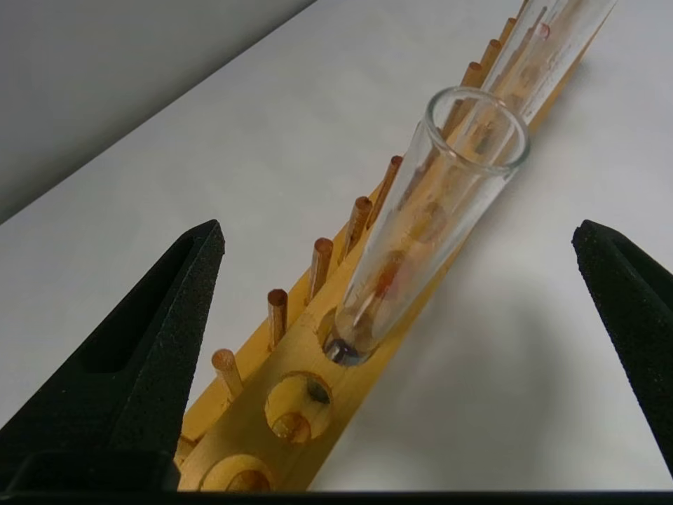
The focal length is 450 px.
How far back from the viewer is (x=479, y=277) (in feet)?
0.898

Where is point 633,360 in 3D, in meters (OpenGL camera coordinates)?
(0.062, -0.023, -0.090)

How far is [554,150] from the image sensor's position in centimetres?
33.2

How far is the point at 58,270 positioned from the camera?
0.835 feet

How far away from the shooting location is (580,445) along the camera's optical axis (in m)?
0.230

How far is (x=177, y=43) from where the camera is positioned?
30.1cm

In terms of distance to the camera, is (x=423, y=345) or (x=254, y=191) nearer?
(x=423, y=345)

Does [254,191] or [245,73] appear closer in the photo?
[254,191]

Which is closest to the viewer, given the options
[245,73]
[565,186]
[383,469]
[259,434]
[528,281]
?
[259,434]

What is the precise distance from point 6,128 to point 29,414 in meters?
0.234

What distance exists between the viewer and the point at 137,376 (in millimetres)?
74

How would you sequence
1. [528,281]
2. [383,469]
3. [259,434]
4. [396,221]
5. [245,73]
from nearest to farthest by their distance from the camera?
[396,221] → [259,434] → [383,469] → [528,281] → [245,73]

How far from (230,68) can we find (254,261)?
0.166 meters

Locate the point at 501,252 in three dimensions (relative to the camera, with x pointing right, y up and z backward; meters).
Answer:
(0.106, 0.000, -0.284)

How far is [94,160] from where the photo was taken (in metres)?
0.291

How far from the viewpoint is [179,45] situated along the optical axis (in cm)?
30.4

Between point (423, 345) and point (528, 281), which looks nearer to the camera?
point (423, 345)

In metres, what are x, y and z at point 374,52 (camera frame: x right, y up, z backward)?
(0.031, 0.164, -0.368)

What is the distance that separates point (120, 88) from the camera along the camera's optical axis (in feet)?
0.940

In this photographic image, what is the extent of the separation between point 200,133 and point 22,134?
0.325 feet

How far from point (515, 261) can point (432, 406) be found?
0.109m

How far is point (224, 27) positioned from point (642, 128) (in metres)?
0.337

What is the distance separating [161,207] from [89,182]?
48 mm
